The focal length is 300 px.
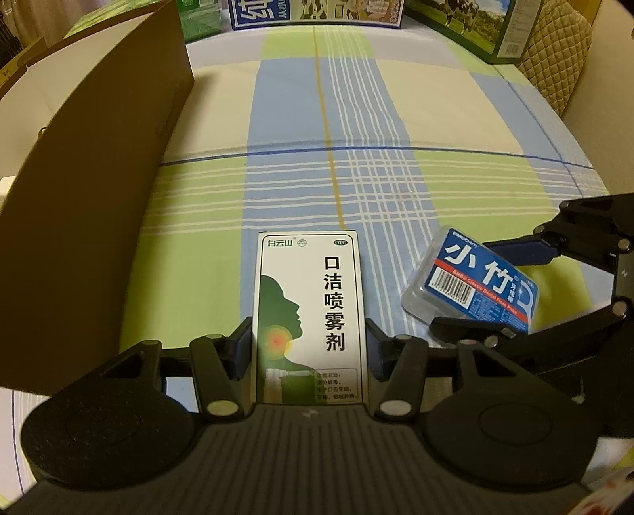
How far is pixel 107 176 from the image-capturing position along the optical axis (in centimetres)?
15.4

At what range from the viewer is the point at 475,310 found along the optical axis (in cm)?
14.1

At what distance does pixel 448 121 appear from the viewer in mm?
264

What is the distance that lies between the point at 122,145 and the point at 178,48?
14.9 centimetres

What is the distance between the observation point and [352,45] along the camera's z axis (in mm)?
337

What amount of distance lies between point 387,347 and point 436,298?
0.181 ft

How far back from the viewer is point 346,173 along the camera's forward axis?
0.747ft

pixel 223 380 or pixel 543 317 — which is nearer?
pixel 223 380

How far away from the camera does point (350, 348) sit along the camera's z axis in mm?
132

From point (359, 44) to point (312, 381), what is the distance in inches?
16.42

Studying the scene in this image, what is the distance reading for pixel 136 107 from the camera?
0.585 ft

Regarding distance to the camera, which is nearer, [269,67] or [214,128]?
[214,128]

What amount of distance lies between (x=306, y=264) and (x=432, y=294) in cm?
6.9

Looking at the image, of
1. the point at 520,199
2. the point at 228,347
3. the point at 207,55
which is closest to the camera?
the point at 228,347

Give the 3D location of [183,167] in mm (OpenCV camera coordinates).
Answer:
(-109, -71, 232)

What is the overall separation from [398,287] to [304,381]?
0.298 feet

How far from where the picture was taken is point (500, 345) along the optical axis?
0.10 meters

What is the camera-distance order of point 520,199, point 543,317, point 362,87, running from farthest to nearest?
1. point 362,87
2. point 520,199
3. point 543,317

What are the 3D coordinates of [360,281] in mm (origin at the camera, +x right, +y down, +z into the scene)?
(25, 16, 146)

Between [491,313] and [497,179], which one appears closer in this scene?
[491,313]

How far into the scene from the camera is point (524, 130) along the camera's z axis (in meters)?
0.27

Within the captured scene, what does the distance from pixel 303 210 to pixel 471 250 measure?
118 millimetres

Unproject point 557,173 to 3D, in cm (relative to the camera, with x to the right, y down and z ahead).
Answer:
(28.5, -8.8, 24.1)
